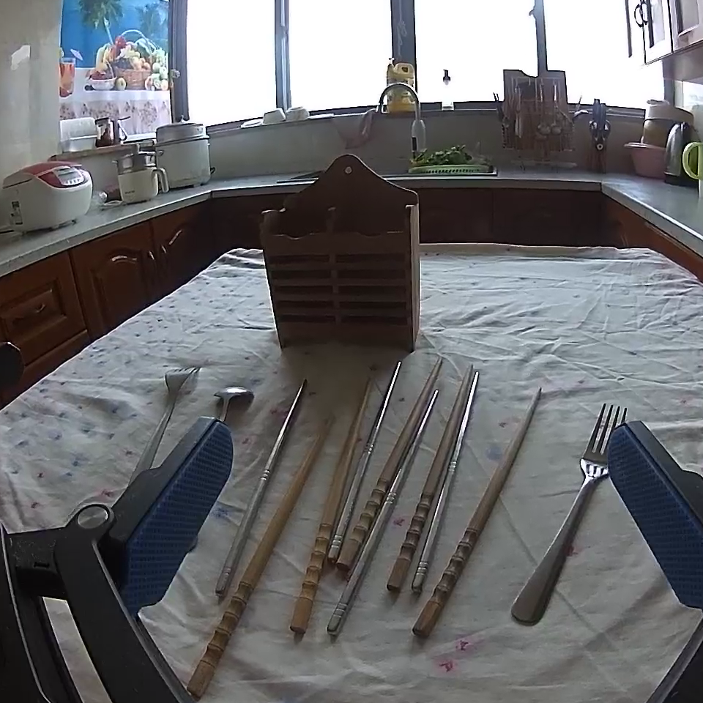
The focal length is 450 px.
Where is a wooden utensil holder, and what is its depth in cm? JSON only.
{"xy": [340, 249], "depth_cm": 40.9}
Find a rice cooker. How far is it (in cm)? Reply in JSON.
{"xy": [47, 192], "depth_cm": 99.5}
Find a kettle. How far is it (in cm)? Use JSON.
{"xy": [682, 133], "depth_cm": 127.8}
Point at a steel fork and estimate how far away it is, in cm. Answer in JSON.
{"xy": [532, 603], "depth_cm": 17.3}
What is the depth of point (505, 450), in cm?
29.0
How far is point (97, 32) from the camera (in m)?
1.461
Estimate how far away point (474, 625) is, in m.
0.165
